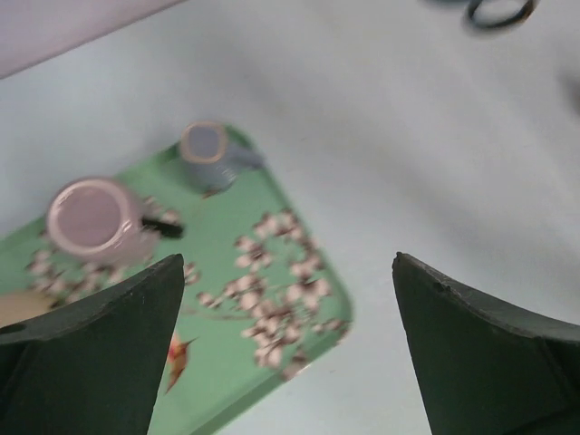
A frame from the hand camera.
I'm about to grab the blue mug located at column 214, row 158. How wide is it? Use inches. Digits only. 2.4
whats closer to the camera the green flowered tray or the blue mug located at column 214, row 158 blue mug
